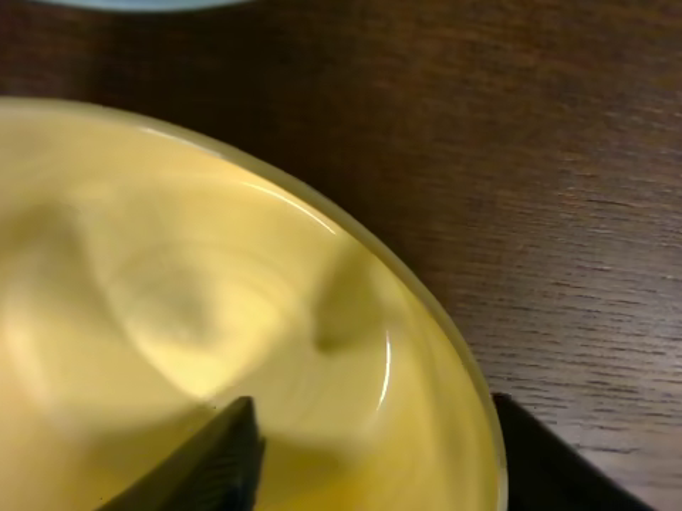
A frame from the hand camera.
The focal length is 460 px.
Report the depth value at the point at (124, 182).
9.5cm
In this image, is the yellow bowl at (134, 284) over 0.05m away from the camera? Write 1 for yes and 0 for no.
1
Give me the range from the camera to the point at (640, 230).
10.0cm
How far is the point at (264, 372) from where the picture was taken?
11.5cm
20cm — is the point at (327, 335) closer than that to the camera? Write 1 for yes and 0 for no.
1
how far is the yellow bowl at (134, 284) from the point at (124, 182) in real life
2.5cm
